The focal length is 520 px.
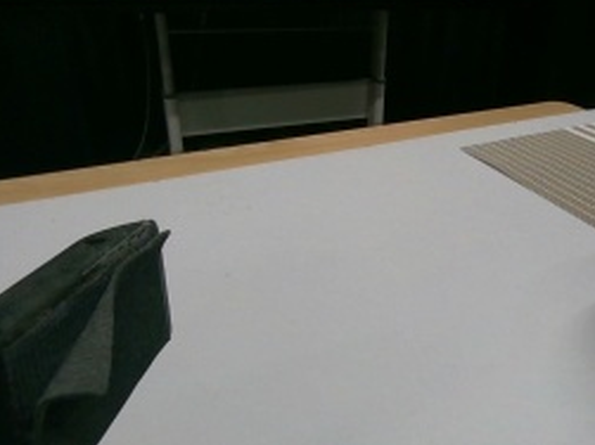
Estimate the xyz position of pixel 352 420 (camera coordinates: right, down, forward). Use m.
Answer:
(0.025, 0.089, 0.230)

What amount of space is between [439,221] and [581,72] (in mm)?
1000

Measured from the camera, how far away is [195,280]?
32.6cm

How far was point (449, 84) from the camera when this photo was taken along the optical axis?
1894 mm

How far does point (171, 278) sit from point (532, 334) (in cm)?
21.5

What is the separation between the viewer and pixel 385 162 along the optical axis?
47.9 cm

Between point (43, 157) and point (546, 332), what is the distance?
164.0 centimetres

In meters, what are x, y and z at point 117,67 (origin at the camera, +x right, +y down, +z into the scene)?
(-0.540, -0.473, 1.644)

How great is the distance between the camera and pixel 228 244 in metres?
0.361

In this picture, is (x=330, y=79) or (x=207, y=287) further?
(x=330, y=79)

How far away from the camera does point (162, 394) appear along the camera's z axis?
24.7 centimetres

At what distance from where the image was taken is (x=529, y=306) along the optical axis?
0.293 m

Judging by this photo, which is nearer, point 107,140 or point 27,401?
point 27,401

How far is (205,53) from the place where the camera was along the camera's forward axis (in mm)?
1669

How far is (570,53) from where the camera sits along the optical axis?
1.171m

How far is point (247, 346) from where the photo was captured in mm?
273

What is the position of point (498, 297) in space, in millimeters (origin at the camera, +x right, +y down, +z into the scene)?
(124, 46, 303)

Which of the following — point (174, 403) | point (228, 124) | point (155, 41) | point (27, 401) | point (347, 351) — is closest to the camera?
point (27, 401)

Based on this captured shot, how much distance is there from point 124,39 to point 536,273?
1.567 m

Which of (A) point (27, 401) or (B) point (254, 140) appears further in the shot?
(B) point (254, 140)

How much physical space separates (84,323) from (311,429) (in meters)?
0.178

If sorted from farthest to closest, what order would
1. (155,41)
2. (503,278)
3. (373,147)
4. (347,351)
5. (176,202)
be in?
(155,41)
(373,147)
(176,202)
(503,278)
(347,351)

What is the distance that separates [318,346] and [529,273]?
15.3cm
